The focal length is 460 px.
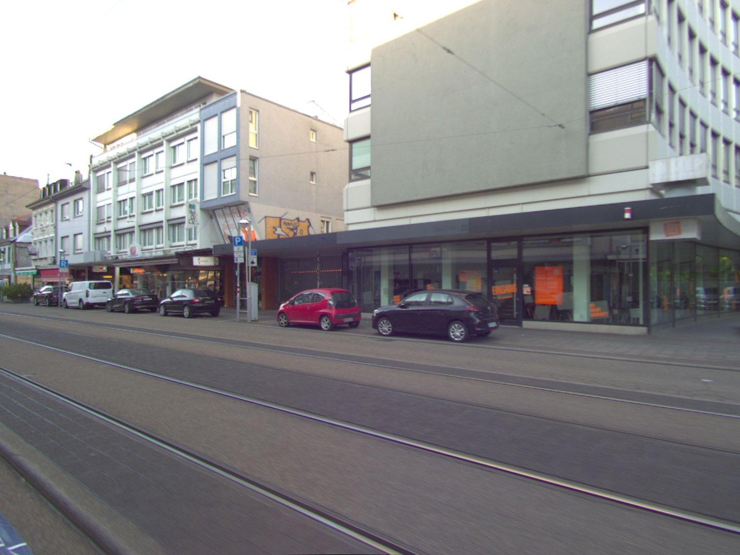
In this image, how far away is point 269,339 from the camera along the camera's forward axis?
13.5m

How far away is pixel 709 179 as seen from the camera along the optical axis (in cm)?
1217

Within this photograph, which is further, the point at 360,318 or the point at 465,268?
the point at 465,268

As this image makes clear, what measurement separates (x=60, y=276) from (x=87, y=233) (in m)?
4.68

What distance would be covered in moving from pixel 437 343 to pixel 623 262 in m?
19.6

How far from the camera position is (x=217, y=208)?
93.8 feet

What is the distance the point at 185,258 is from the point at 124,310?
15.5ft

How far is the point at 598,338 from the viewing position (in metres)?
13.4

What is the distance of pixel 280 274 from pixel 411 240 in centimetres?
1167

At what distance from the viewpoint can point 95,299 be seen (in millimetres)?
30770

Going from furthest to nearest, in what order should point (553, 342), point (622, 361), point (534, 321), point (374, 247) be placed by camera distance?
point (374, 247) > point (534, 321) > point (553, 342) > point (622, 361)

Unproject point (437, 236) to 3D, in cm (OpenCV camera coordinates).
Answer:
(237, -142, 1644)

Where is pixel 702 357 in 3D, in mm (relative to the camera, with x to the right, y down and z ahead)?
(7038, 1651, 10193)

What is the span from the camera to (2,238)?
208 feet

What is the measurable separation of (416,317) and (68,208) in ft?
144

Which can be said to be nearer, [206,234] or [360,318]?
[360,318]

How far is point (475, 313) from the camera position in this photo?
42.2 feet

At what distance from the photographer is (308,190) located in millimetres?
30686

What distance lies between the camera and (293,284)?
2718cm

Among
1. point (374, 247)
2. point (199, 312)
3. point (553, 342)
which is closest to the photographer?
point (553, 342)

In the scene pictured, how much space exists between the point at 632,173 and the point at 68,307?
3514cm

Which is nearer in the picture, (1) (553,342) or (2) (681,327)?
(1) (553,342)

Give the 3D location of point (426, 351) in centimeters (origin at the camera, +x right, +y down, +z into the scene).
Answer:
(134, 173, 1124)
